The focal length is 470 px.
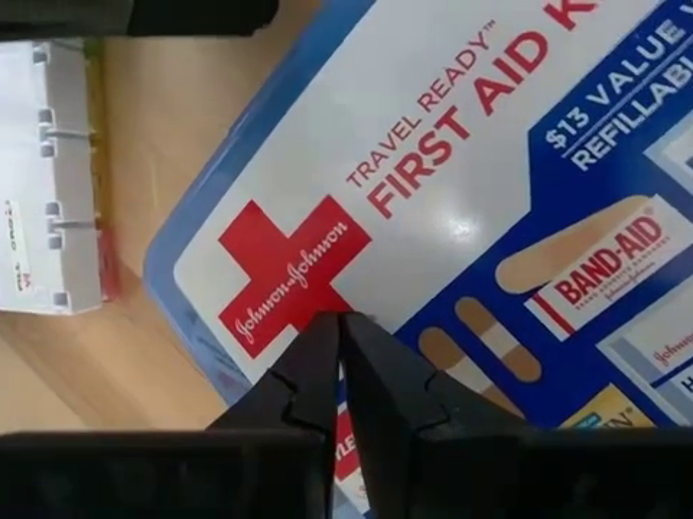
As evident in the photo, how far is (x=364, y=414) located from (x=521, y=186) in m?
0.053

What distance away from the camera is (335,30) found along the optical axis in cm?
10.3

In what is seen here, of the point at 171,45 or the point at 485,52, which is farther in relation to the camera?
the point at 171,45

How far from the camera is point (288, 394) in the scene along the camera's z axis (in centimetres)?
6.6

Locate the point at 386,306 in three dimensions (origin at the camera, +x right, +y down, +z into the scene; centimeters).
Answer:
(0.9, 1.0, 10.5)

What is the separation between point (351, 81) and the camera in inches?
4.04

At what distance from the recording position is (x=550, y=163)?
0.091 meters

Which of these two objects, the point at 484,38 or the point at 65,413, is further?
the point at 65,413

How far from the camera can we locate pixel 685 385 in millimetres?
92

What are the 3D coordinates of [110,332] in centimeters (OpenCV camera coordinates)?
(-9.7, 3.0, 18.5)

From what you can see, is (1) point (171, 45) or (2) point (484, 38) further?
(1) point (171, 45)

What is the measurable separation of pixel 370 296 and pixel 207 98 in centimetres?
9.8

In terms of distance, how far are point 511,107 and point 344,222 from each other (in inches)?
1.61

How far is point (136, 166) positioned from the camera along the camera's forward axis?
171 mm

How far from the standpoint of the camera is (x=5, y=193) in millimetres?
163

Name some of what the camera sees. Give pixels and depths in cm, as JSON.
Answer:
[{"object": "first-aid box", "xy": [482, 216], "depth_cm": 9.7}]

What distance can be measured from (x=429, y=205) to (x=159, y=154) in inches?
4.42

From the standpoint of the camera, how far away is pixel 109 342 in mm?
186
